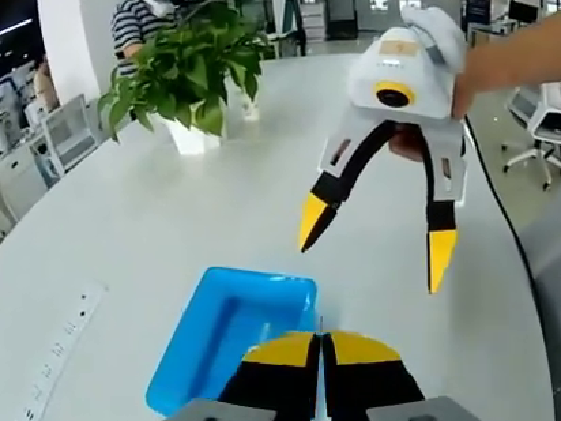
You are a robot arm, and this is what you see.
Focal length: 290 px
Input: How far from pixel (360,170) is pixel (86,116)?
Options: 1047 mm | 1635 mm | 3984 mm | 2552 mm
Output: 2552 mm
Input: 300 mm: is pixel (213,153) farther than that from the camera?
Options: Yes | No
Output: Yes
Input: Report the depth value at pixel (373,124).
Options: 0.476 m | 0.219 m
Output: 0.219 m
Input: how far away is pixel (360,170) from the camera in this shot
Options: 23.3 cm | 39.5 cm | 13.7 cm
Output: 23.3 cm
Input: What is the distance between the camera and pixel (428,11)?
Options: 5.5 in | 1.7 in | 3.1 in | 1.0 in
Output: 5.5 in
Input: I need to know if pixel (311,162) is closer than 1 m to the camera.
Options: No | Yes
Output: Yes
